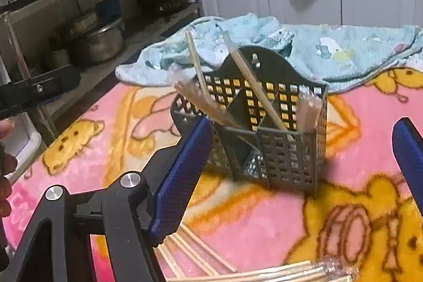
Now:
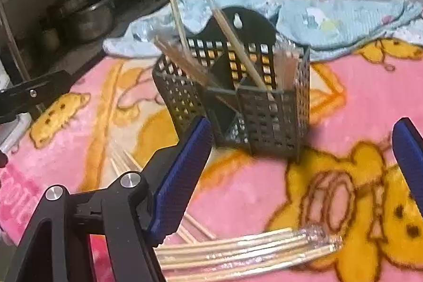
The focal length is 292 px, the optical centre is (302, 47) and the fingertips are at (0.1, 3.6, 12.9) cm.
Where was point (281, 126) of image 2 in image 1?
[300, 164]
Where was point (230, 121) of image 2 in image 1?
[248, 155]
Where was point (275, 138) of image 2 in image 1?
[293, 175]
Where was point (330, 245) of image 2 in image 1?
[347, 276]
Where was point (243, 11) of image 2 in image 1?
[261, 51]
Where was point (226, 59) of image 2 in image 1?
[243, 96]
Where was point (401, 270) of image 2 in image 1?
out of view
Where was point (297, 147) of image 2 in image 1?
[314, 183]
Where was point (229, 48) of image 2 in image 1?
[246, 85]
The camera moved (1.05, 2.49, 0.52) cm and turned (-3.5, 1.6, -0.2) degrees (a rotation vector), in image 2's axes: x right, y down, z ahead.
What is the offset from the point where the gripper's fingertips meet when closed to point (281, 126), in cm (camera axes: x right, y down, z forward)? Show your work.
In image 1: (300, 164)
Lens distortion: too large to triangulate
Estimated depth ≈ 30.1 cm
Right of the camera ≈ -2.2 cm
Down from the camera ≈ 8.3 cm
From the fingertips = (right, down, depth) − fingertips = (-2.2, 8.3, 30.1) − (0.1, 3.6, 12.9) = (-2.3, 4.7, 17.2) cm
Between the fingers? no
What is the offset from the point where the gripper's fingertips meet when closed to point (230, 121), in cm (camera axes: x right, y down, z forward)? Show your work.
In image 1: (248, 155)
Lens distortion: too large to triangulate
Estimated depth ≈ 34.2 cm
Right of the camera ≈ -8.8 cm
Down from the camera ≈ 9.1 cm
From the fingertips = (right, down, depth) − fingertips = (-8.8, 9.1, 34.2) − (0.1, 3.6, 12.9) = (-8.9, 5.5, 21.3) cm
Between the fingers? no
